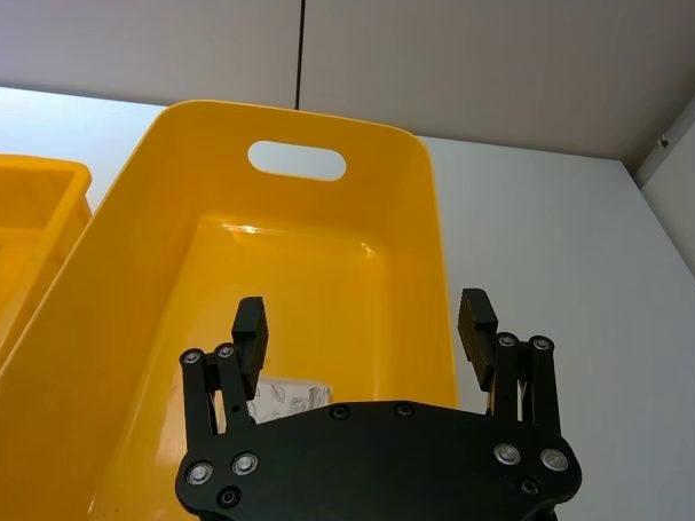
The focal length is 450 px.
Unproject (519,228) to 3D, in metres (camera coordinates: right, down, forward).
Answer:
(0.173, -0.032, 0.453)

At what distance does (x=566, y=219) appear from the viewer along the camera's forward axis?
471 millimetres

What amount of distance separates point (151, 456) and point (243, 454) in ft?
0.677

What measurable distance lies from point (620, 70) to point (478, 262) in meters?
0.257

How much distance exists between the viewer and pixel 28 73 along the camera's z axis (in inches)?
20.06

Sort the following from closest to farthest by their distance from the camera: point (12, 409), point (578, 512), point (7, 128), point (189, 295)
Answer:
point (12, 409) → point (578, 512) → point (189, 295) → point (7, 128)

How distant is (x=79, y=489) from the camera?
245 mm

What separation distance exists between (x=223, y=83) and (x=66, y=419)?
0.394 meters

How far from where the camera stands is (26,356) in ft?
0.648

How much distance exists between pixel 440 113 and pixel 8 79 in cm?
50.2

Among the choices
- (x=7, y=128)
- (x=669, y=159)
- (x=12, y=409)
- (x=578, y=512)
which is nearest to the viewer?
(x=12, y=409)

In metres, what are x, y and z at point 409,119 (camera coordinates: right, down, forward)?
(0.072, -0.164, 0.523)

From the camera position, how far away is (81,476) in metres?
0.246

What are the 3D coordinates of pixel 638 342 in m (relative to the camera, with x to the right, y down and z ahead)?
(0.248, 0.071, 0.381)

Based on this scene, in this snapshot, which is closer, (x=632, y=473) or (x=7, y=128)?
(x=632, y=473)

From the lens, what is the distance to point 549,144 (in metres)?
0.535

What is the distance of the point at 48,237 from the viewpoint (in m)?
0.295

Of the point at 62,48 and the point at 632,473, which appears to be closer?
the point at 632,473

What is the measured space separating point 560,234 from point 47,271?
0.445 meters

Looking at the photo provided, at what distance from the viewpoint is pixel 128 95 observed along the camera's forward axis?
1.715 feet

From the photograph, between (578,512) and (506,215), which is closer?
(578,512)

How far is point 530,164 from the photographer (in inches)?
20.76

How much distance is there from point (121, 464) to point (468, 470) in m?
0.248
